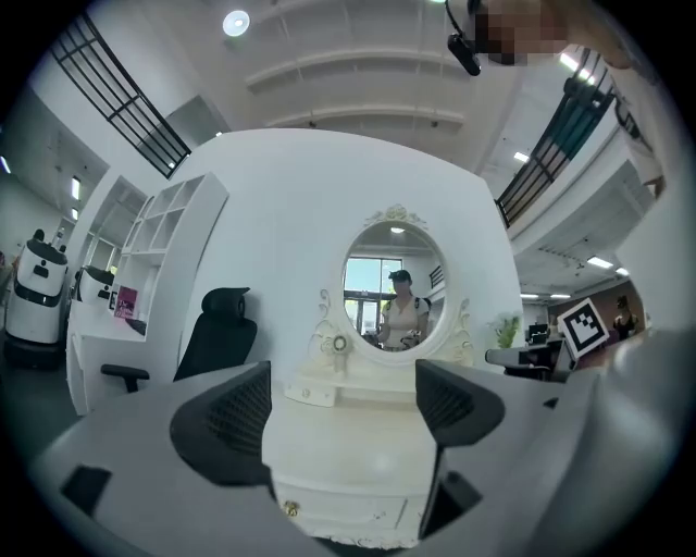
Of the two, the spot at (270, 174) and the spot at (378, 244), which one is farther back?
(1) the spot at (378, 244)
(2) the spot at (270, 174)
2
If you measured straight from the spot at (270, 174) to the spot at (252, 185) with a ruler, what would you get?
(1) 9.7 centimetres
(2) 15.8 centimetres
2
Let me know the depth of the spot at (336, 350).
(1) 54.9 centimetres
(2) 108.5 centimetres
1
